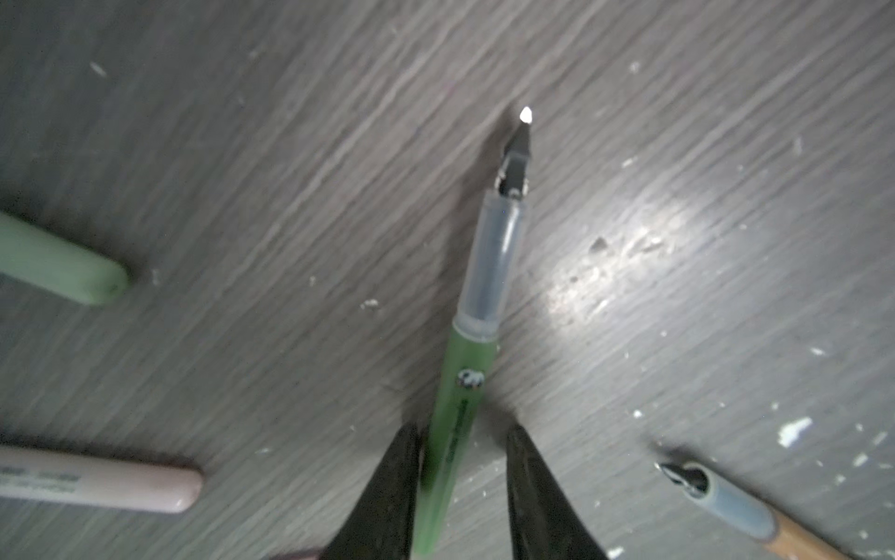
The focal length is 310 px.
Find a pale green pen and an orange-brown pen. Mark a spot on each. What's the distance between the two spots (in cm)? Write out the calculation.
Pale green pen: pixel (470, 353), depth ≈ 7.5 cm
Orange-brown pen: pixel (710, 491), depth ≈ 9.1 cm
Difference across the image ≈ 8.2 cm
Depth difference = 9.1 - 7.5 = 1.6 cm
Total distance = √(difference across the image² + depth difference²) = √(8.2² + 1.6²) = 8.4 cm
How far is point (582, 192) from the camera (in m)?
0.07
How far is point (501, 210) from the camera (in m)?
0.07
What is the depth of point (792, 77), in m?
0.06
